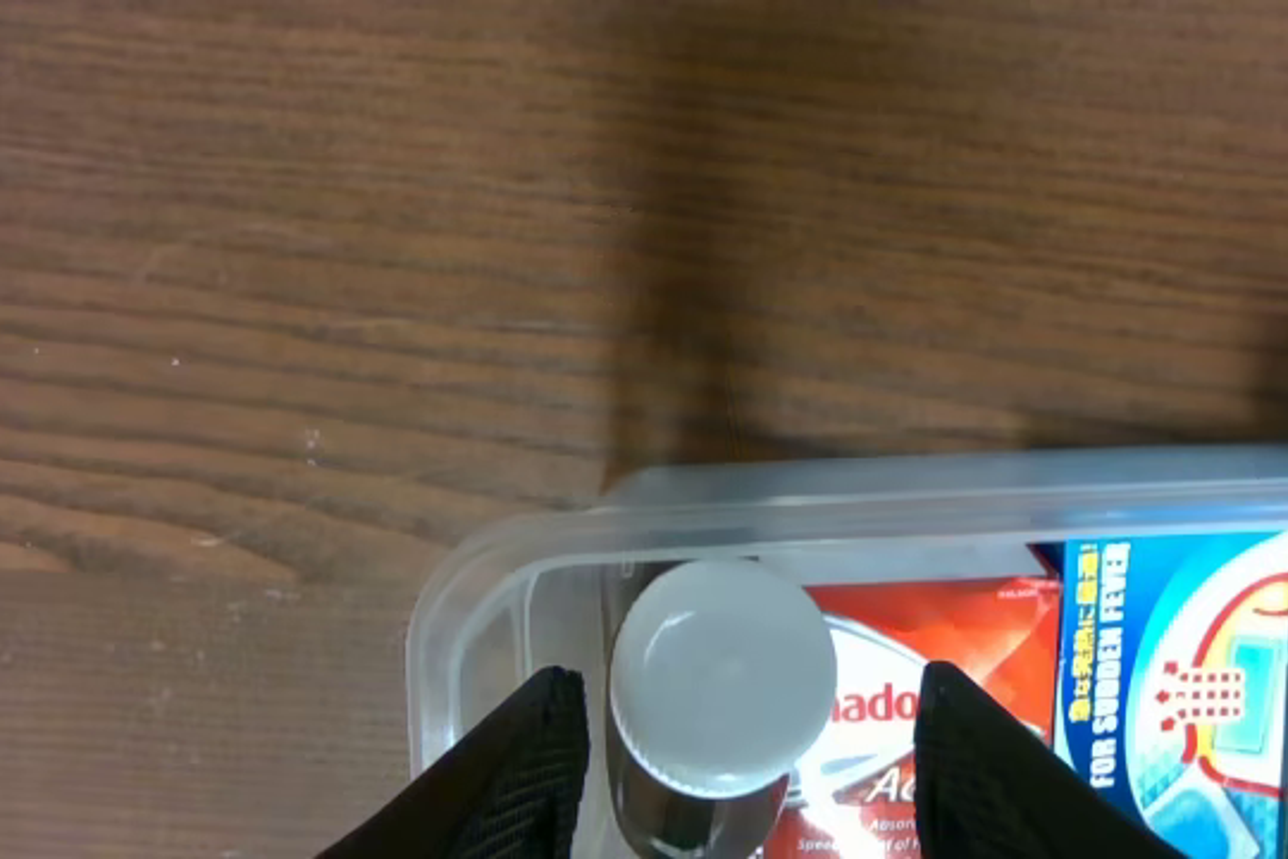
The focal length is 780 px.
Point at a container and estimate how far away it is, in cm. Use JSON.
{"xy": [912, 516], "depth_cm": 19.8}
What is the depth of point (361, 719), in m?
0.211
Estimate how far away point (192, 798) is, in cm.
21.3
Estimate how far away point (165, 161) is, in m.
0.192
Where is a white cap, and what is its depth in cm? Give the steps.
Position in the image: (721, 671)
Opposite edges: (723, 561), (723, 798)
Size in the image = 798 - 561 = 237 px
Real size ≈ 2.9 cm
Distance = focal length * real size / size in the image = 780 * 2.9 / 237 = 9.5 cm
